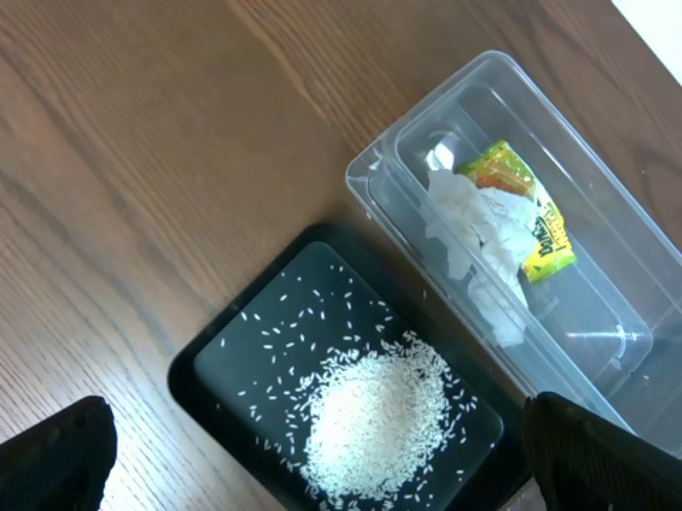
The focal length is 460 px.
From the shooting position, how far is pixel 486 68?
0.423m

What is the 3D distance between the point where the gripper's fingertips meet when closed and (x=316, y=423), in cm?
32.0

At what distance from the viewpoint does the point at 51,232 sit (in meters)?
0.372

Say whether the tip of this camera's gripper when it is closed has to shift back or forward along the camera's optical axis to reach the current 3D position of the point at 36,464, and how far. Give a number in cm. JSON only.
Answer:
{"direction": "back", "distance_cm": 2.8}

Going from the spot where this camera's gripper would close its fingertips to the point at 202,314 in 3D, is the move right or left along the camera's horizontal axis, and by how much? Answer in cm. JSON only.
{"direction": "left", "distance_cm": 11.2}

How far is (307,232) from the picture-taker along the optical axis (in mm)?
413

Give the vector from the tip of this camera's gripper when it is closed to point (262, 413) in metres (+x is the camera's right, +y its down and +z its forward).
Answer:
(-0.061, 0.101, 0.293)

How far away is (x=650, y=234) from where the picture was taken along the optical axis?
393 mm

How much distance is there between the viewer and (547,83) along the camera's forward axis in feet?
1.608

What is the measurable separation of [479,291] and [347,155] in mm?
173

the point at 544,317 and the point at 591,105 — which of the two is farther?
the point at 591,105

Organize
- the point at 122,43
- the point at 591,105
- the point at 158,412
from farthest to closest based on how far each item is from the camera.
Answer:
the point at 591,105, the point at 122,43, the point at 158,412

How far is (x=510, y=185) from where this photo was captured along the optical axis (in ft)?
1.337

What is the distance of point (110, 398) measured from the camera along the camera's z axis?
365 mm

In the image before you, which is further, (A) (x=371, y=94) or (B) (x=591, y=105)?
(B) (x=591, y=105)

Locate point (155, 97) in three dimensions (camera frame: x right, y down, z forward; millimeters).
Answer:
(-167, -142, 404)

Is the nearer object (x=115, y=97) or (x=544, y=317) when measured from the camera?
(x=115, y=97)

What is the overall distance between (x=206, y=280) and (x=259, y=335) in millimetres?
66

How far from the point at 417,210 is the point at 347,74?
0.151 meters

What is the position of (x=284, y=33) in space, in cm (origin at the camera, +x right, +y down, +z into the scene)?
(-5.4, -21.2, 43.7)

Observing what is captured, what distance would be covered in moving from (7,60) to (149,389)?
0.311 meters

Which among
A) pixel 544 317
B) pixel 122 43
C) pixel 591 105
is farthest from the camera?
pixel 591 105

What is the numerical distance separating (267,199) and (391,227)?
11.6 centimetres

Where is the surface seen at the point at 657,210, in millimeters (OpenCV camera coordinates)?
(329, -47, 496)

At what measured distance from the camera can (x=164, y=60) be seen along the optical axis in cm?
41.0

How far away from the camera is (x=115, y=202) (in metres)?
0.386

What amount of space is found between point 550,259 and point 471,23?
0.254 meters
